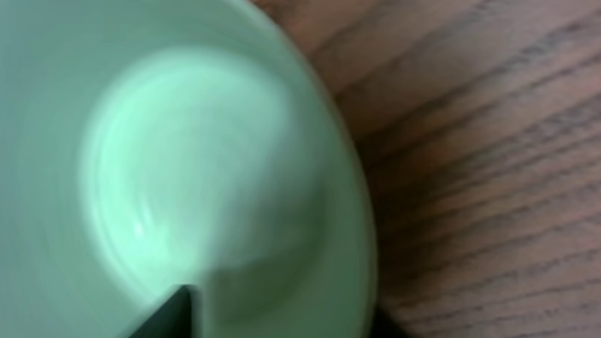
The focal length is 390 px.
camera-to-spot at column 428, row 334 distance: 0.115 metres
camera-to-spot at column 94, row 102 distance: 0.118 metres
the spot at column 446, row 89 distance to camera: 0.105 metres
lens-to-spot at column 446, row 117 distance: 0.106 metres
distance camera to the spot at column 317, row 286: 0.116 metres
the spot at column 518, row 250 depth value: 0.105 metres
